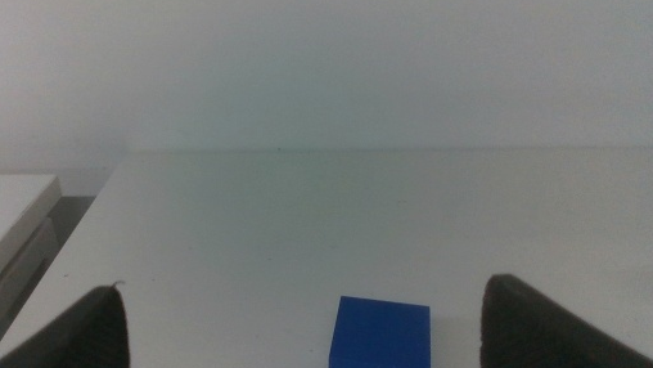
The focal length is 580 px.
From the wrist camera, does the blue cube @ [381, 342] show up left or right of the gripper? right
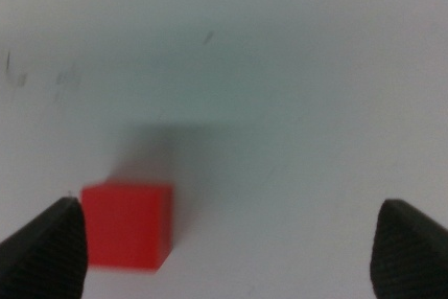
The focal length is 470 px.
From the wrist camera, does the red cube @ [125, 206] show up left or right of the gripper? left
